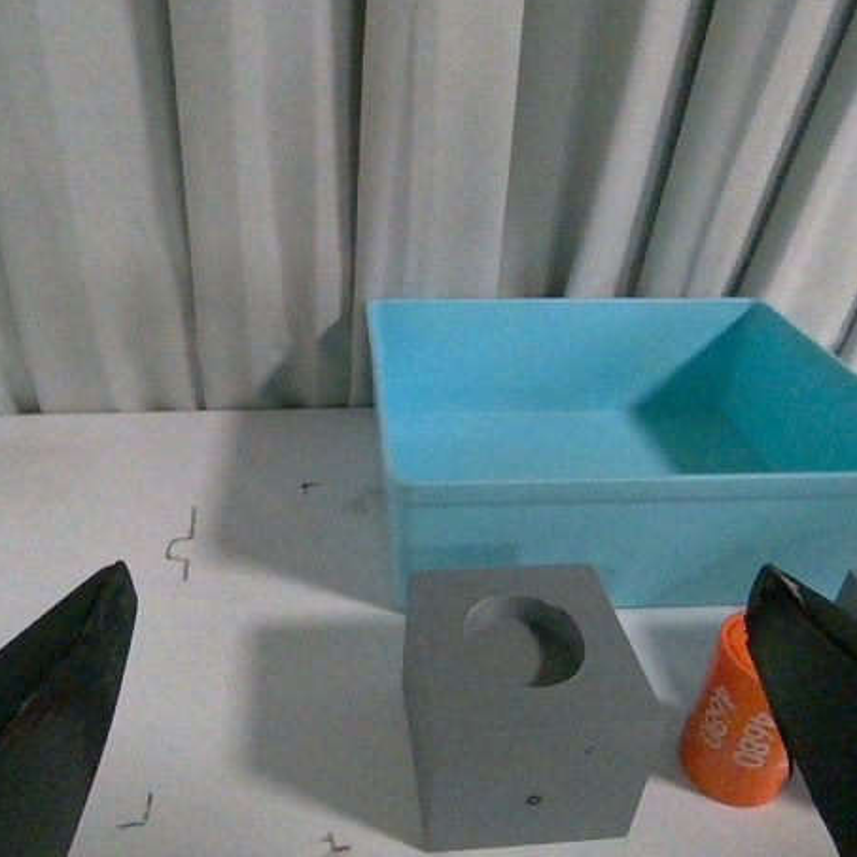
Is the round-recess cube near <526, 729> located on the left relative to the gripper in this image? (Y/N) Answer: N.
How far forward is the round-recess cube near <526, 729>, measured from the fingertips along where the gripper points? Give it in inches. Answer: About 4.2 in along the axis.
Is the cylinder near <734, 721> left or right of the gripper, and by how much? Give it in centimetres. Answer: Probably 15.0 cm to the right.
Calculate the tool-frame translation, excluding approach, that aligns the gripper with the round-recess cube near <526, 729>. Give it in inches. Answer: Go 2.1 in to the right and 6.8 in down.
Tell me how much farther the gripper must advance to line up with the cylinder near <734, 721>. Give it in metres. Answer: It's 0.131 m.
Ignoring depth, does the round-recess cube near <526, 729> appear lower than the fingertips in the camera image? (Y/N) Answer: Y.
